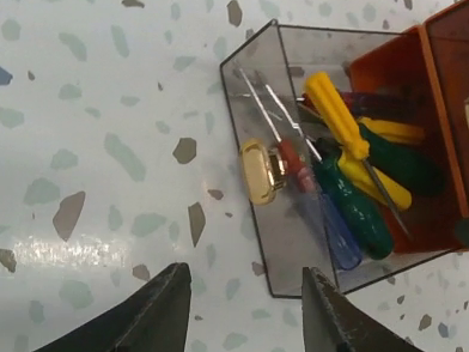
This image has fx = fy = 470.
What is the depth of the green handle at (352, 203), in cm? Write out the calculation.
Physical span ≈ 8.4 cm
Edge pixels: (324, 160), (387, 255)
Span in pixels = √((387 − 324)² + (255 − 160)²) = 114 px
Depth = focal length × physical span ÷ span in pixels = 470 × 8.4 ÷ 114 = 34.6 cm
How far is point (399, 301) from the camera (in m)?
0.380
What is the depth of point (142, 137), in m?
0.276
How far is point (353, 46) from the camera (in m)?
0.338
